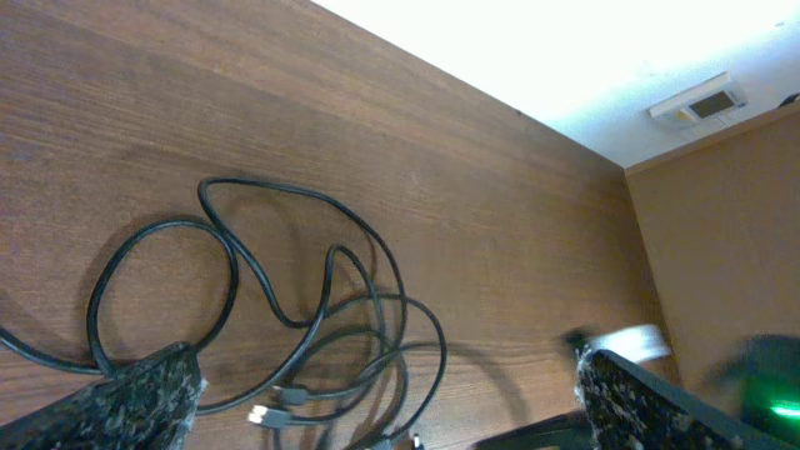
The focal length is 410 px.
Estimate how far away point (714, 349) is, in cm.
80.7
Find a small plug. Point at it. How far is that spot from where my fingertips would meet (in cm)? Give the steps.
Where the fingertips would meet: pixel (396, 369), depth ≈ 9.5 cm
Small plug: pixel (270, 418), depth ≈ 30.7 cm
Forward = object depth - fingertip depth = 30.7 - 9.5 = 21.2 cm
Right of the fingertips ≈ -9.8 cm
Down from the fingertips ≈ 11.3 cm
Straight-line distance = √(forward² + right² + down²) = √(21.2² + (-9.8)² + 11.3²) = 25.9 cm
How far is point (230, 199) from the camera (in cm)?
34.1
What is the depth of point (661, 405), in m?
0.07
